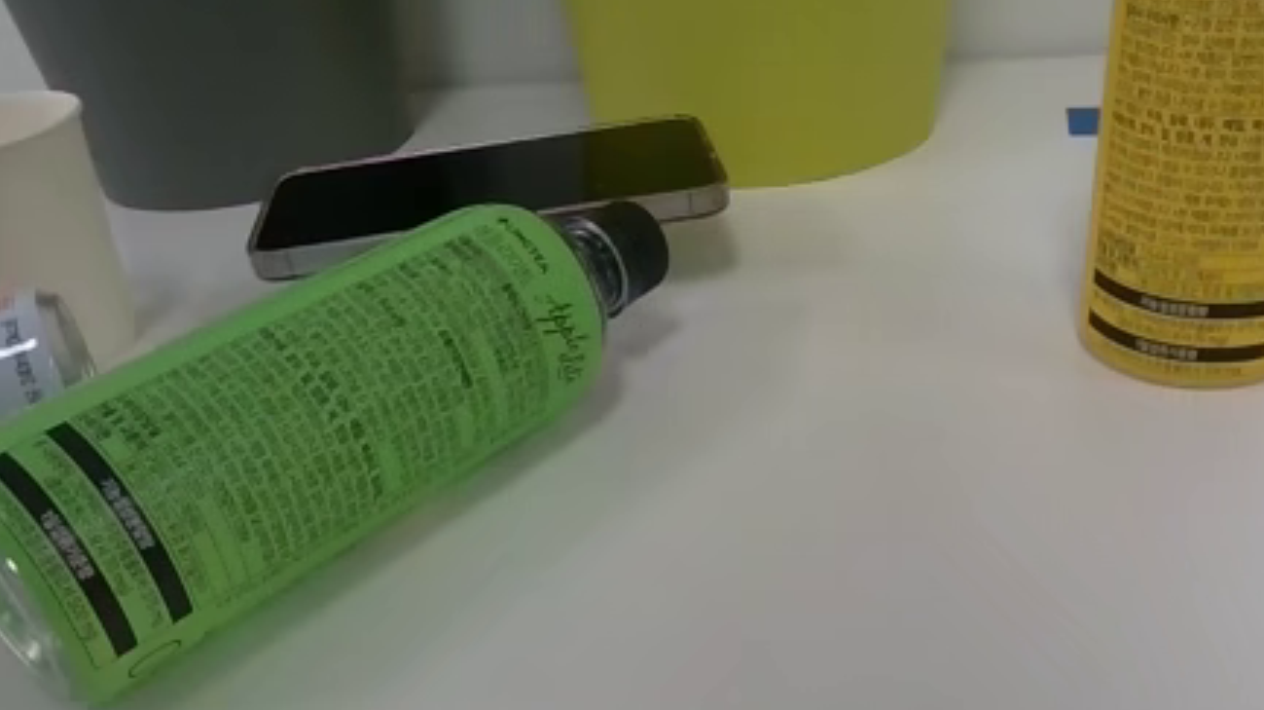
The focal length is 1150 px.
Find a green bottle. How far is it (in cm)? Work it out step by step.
Location: (316, 439)
Edges: (264, 300), (379, 530)
Size in the image = sqrt((379 - 264)^2 + (530 - 300)^2) = 257 px
True size: about 6.1 cm
Depth = focal length * true size / size in the image = 1150 * 6.1 / 257 = 27.3 cm
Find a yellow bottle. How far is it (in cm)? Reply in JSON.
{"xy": [1233, 18], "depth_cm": 26.3}
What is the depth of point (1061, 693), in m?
0.234
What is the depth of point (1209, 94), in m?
0.275
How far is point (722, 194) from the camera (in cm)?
38.4
